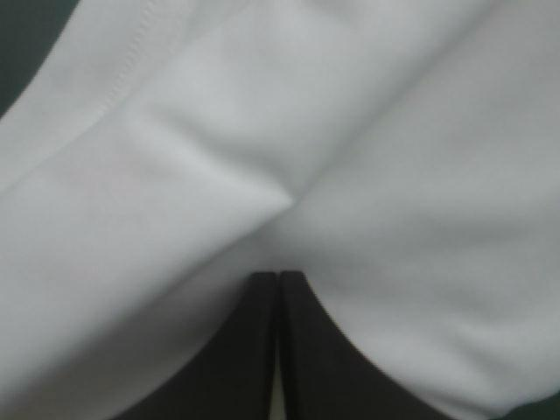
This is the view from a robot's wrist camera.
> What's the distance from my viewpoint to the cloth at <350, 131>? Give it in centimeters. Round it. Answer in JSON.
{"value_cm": 11}
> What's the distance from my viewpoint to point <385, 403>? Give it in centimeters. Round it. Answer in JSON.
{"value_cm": 6}
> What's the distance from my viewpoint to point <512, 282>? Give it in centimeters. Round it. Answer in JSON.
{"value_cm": 13}
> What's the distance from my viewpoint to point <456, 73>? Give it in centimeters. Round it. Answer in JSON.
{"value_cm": 11}
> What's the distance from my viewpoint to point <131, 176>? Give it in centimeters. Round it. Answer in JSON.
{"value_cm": 10}
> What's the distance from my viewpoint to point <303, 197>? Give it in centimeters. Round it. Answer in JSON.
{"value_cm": 11}
